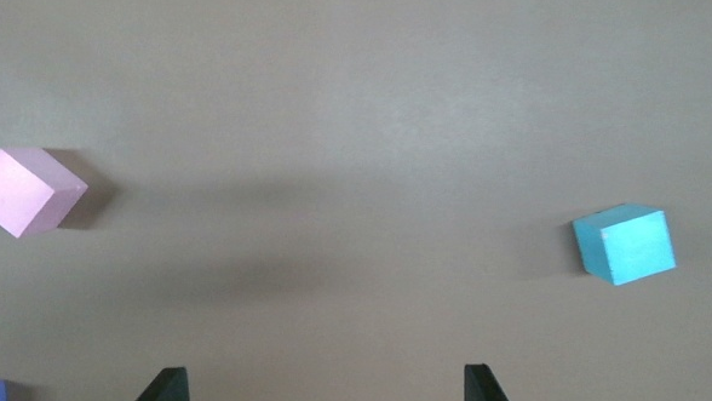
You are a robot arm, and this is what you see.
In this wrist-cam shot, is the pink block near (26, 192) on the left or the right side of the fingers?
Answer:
left
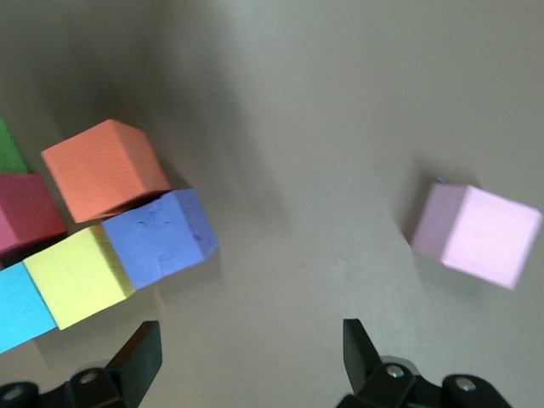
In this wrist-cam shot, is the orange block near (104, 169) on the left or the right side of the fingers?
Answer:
left
